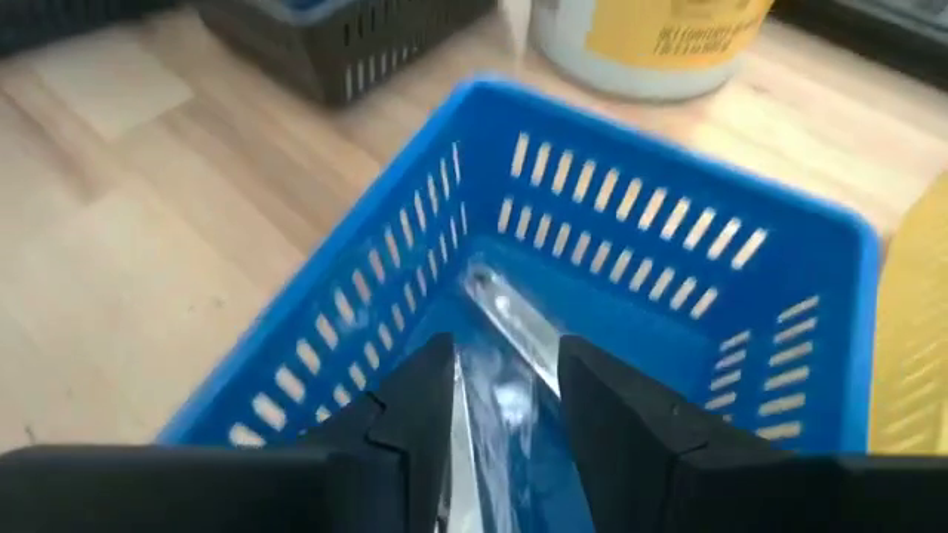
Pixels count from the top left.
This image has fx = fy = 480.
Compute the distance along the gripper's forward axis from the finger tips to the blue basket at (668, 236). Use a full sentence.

Projected onto the approach axis, the distance from the fingertips to the blue basket at (668, 236) comes to 4.2 cm.

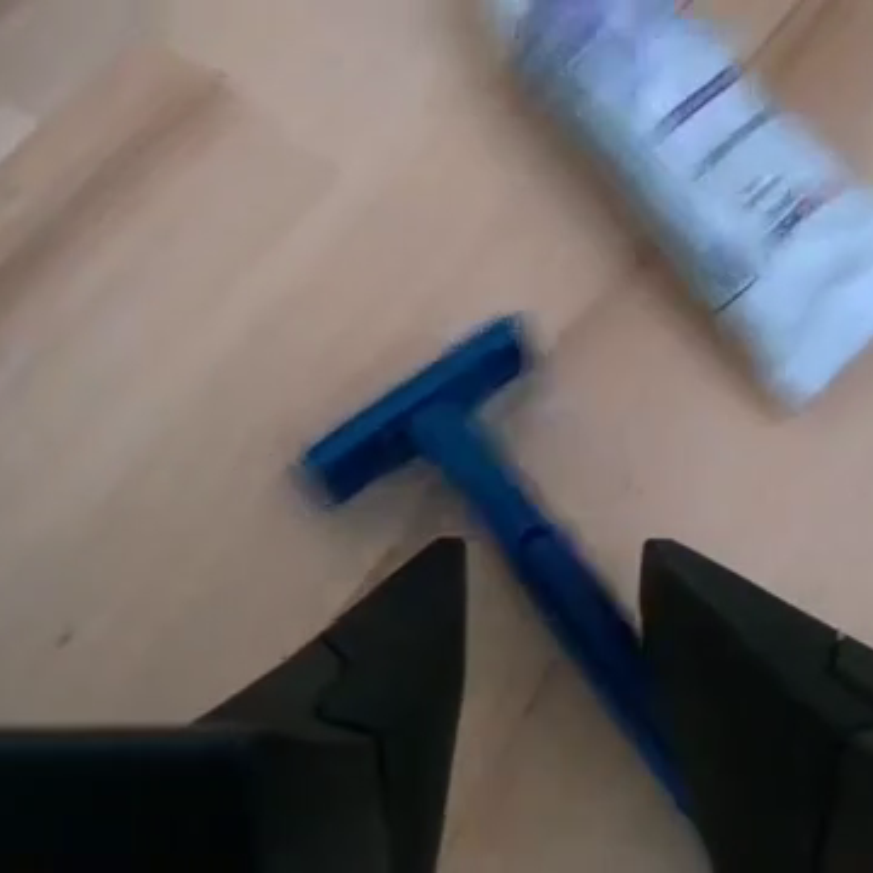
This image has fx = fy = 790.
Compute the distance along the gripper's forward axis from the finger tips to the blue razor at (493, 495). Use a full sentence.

Projected onto the approach axis, the distance from the fingertips to the blue razor at (493, 495) comes to 1.0 cm.

